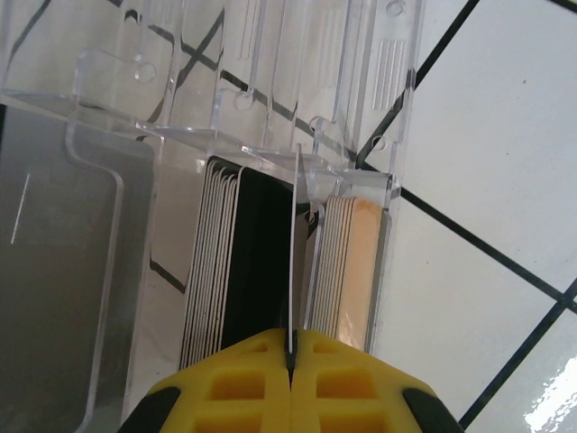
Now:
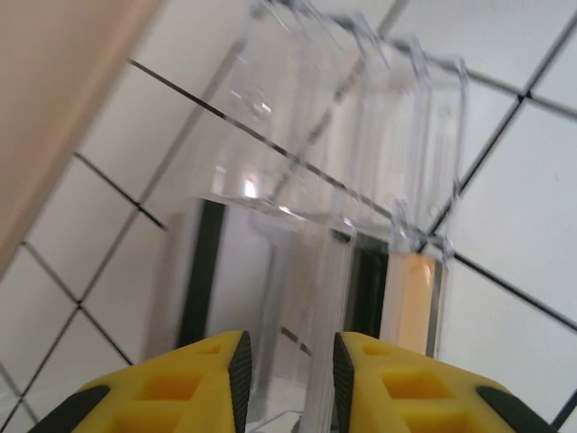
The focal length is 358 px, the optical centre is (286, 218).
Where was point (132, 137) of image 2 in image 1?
out of view
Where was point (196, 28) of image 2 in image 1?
out of view
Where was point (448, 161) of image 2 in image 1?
[396, 75]
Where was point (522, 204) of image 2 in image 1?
[486, 132]
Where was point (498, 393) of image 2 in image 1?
on the gripper
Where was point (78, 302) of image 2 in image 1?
out of view
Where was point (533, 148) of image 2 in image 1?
[505, 57]
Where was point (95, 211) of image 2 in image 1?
out of view
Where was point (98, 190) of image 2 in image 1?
out of view
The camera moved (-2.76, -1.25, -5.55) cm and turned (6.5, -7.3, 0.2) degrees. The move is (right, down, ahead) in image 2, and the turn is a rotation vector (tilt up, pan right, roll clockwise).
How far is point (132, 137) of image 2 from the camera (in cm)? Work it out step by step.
Same point in image 1: out of view, so can't triangulate
Estimated depth ≈ 30.9 cm
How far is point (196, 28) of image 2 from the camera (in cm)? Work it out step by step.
Same point in image 1: out of view, so can't triangulate
Estimated depth ≈ 30.3 cm
